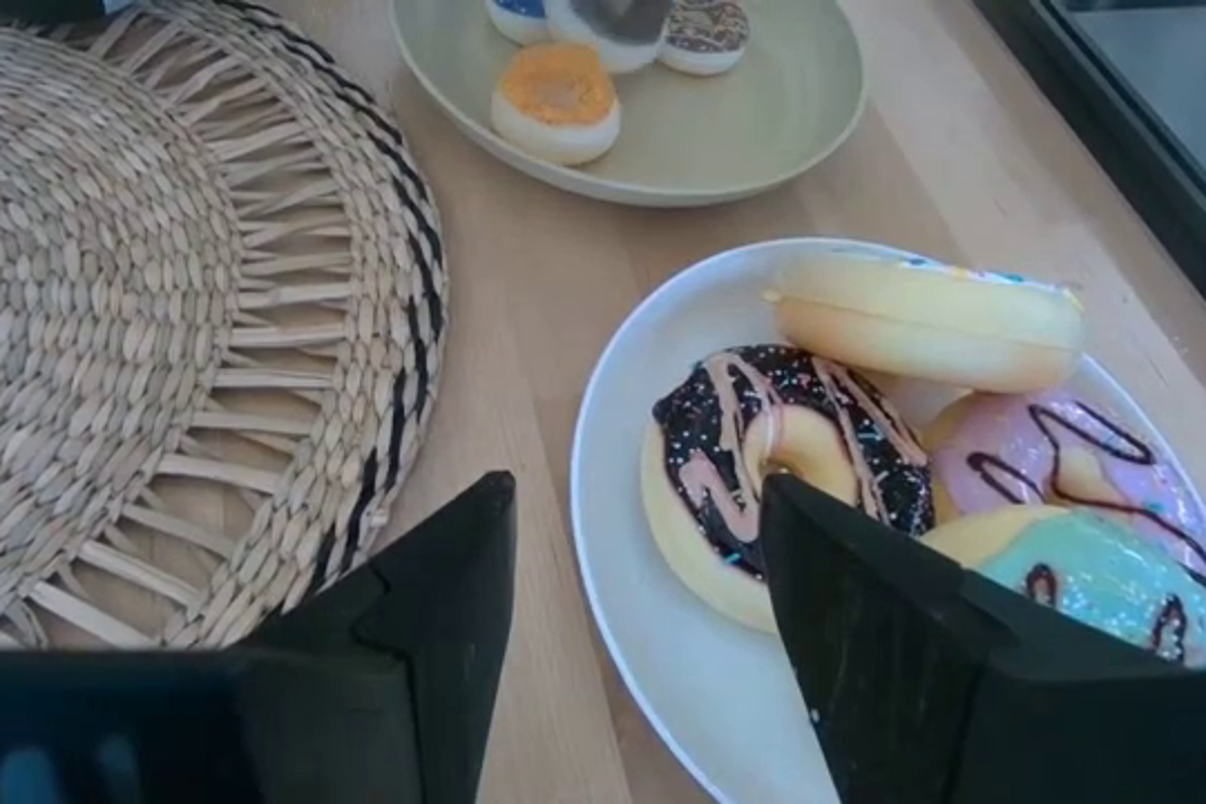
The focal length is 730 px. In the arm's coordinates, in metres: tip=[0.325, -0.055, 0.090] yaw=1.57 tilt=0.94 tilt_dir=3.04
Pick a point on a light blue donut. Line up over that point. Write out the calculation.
Light blue donut: at (1066, 586)
Where the gripper would land: (544, 668)
Offset right in the image ≈ 0.106 m
Offset up in the image ≈ 0.007 m
Image right, in the arm's axes = (cos(yaw), sin(yaw)) = (cos(1.57), sin(1.57)) = (0.001, 1.000)
Image up, in the arm's axes = (-sin(yaw), cos(yaw)) = (-1.000, 0.001)
Move = offset right × image right + offset up × image up = 0.106 × (0.001, 1.000) + 0.007 × (-1.000, 0.001) = (-0.007, 0.106) m
Goal = tip + move = (0.325, -0.055) + (-0.007, 0.106) = (0.318, 0.051) m
Length of the move = √((-0.007)² + 0.106²) = 0.106 m
Already lined up (within 0.02 m)? 0.106 ≥ 0.02, so no
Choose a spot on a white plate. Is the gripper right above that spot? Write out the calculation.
White plate: at (617, 383)
Where the gripper would land: (544, 668)
Offset right in the image ≈ 0.018 m
Offset up in the image ≈ 0.078 m
Image right, in the arm's axes = (cos(yaw), sin(yaw)) = (cos(1.57), sin(1.57)) = (0.001, 1.000)
Image up, in the arm's axes = (-sin(yaw), cos(yaw)) = (-1.000, 0.001)
Move = offset right × image right + offset up × image up = 0.018 × (0.001, 1.000) + 0.078 × (-1.000, 0.001) = (-0.078, 0.018) m
Goal = tip + move = (0.325, -0.055) + (-0.078, 0.018) = (0.247, -0.037) m
Length of the move = √((-0.078)² + 0.018²) = 0.080 m
Lined up (within 0.02 m)? 0.080 ≥ 0.02, so no
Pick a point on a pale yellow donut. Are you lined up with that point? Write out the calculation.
Pale yellow donut: at (927, 318)
Where the gripper would land: (544, 668)
Offset right in the image ≈ 0.088 m
Offset up in the image ≈ 0.074 m
Image right, in the arm's axes = (cos(yaw), sin(yaw)) = (cos(1.57), sin(1.57)) = (0.001, 1.000)
Image up, in the arm's axes = (-sin(yaw), cos(yaw)) = (-1.000, 0.001)
Move = offset right × image right + offset up × image up = 0.088 × (0.001, 1.000) + 0.074 × (-1.000, 0.001) = (-0.074, 0.088) m
Goal = tip + move = (0.325, -0.055) + (-0.074, 0.088) = (0.251, 0.033) m
Length of the move = √((-0.074)² + 0.088²) = 0.115 m
Lined up (within 0.02 m)? 0.115 ≥ 0.02, so no
